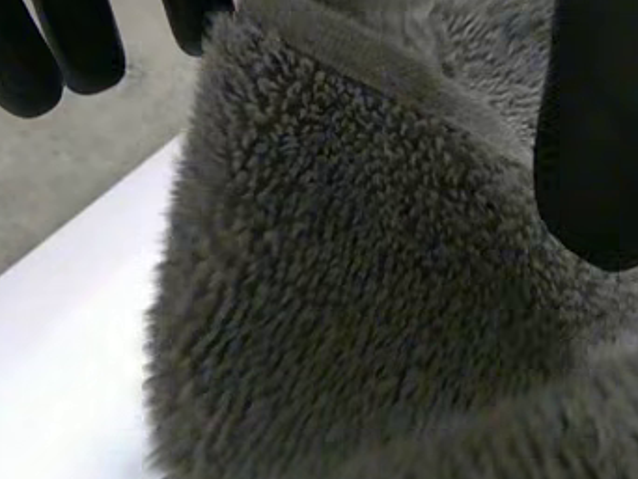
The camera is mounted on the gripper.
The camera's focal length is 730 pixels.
pixel x=131, y=474 camera depth ... 12.0 inches
pixel x=165, y=150 camera depth ... 26.1 inches
d(pixel x=101, y=420, pixel x=131, y=474) ... 2.0 inches
nearest pick (pixel x=138, y=332, pixel x=23, y=271) ... pixel x=138, y=332
camera distance pixel x=146, y=144 minus pixel x=79, y=405 ... 11.7 inches
pixel x=101, y=420 depth (from camera) ... 13.7 inches
